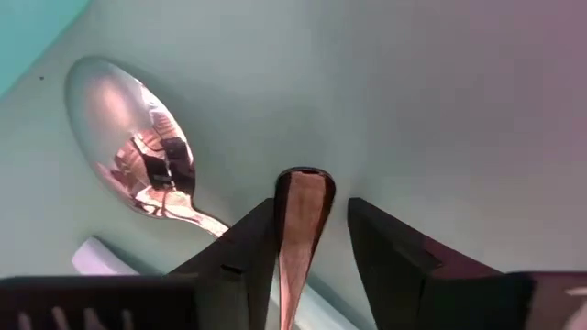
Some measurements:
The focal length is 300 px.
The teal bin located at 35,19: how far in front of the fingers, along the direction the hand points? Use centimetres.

The teal bin located at 35,19 is 1.6 centimetres ahead.

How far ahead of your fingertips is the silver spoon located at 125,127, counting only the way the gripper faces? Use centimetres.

The silver spoon located at 125,127 is 0.9 centimetres ahead.

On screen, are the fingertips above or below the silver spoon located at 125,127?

The fingertips appear below the silver spoon located at 125,127 in the camera image.

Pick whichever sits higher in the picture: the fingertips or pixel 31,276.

In the picture, the fingertips appear higher than pixel 31,276.

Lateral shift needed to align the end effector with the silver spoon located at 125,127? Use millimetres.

My estimate is 70 millimetres left.

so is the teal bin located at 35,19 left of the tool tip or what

Yep.

